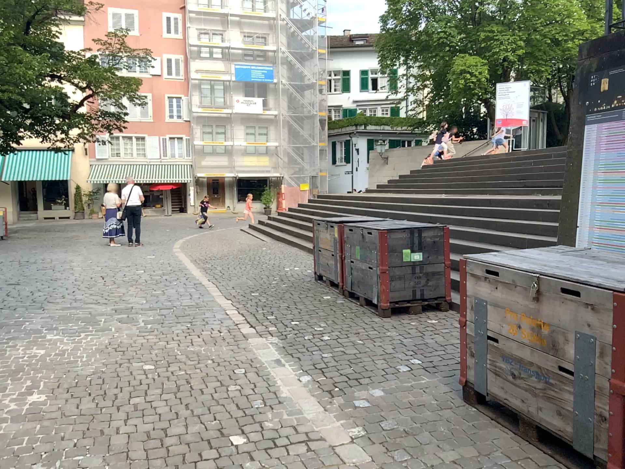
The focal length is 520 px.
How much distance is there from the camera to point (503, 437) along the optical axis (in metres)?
2.98

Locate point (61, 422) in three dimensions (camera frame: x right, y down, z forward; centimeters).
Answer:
(-153, 116, 323)

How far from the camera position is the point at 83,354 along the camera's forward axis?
461cm

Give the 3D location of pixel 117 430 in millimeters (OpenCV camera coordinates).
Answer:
(-1143, 1173, 3131)

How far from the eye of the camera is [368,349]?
4.64m

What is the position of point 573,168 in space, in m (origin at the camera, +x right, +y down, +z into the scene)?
(1.92, -0.48, 3.75)

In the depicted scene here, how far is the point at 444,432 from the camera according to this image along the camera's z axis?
3.06 m

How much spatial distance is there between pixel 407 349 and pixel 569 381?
2.12 m

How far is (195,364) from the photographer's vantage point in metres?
4.38

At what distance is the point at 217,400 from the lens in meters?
3.61

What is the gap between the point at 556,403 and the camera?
2.59m

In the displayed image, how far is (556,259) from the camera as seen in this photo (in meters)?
2.97

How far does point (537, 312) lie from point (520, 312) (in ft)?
0.42

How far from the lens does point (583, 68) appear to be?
3600 millimetres

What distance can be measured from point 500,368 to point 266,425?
1.44 metres
